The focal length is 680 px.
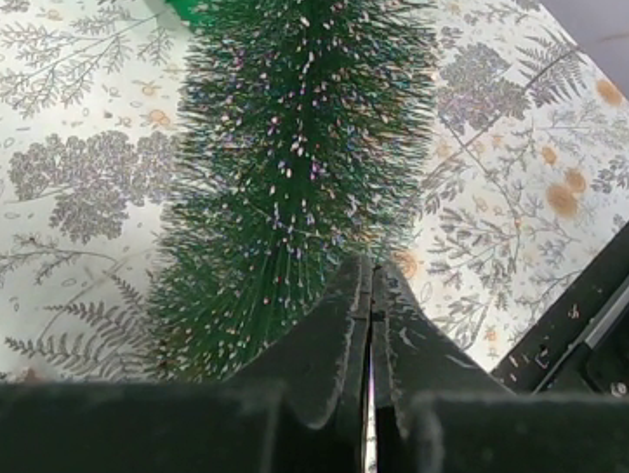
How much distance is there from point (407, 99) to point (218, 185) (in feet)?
0.26

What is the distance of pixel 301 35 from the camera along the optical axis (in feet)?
0.67

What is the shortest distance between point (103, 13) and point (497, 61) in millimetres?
424

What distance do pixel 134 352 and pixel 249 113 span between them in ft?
0.90

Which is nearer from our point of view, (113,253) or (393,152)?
(393,152)

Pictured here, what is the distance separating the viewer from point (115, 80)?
0.54 metres

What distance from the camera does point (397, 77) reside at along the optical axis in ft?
0.73

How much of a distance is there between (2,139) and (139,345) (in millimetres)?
174

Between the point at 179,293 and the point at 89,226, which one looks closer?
the point at 179,293

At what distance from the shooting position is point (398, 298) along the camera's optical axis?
0.384 ft

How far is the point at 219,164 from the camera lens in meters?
0.25

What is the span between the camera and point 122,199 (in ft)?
1.65

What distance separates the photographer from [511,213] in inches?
25.46

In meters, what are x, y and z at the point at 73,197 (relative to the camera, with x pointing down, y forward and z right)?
(-0.028, 0.489, -0.167)

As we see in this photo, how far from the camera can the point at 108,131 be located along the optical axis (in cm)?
52.2

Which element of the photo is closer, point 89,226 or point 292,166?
point 292,166

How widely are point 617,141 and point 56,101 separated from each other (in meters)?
0.60

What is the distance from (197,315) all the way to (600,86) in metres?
0.67

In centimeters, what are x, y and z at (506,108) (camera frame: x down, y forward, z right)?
(-13.9, 71.4, 20.9)

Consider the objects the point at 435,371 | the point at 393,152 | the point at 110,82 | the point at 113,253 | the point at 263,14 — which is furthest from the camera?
the point at 110,82

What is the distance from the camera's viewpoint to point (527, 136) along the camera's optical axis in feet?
2.32

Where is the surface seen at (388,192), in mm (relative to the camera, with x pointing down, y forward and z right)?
(-16, 242, 27)

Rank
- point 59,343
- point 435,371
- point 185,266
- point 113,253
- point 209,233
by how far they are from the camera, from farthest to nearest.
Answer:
1. point 113,253
2. point 59,343
3. point 185,266
4. point 209,233
5. point 435,371
